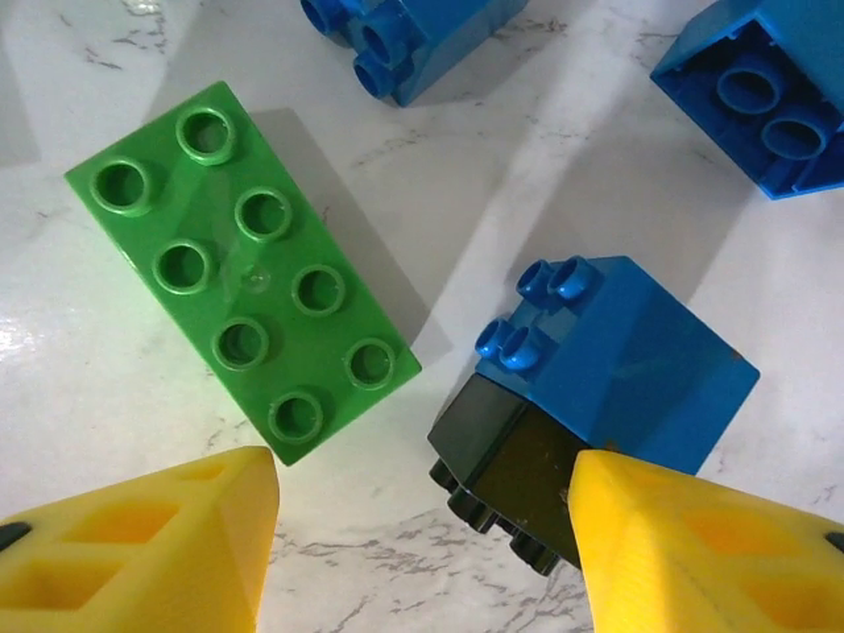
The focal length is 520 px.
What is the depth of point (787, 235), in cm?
13.6
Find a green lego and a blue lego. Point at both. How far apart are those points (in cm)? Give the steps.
Green lego: pixel (191, 194), depth ≈ 8.7 cm
Blue lego: pixel (752, 69), depth ≈ 10.7 cm
Offset in the image plane ≈ 11.2 cm
Depth offset = 10.7 - 8.7 = 2.0 cm
Straight-line distance = √(offset in the image plane² + depth offset²) = √(11.2² + 2.0²) = 11.4 cm
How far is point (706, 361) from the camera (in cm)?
9.8
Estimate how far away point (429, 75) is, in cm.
10.2
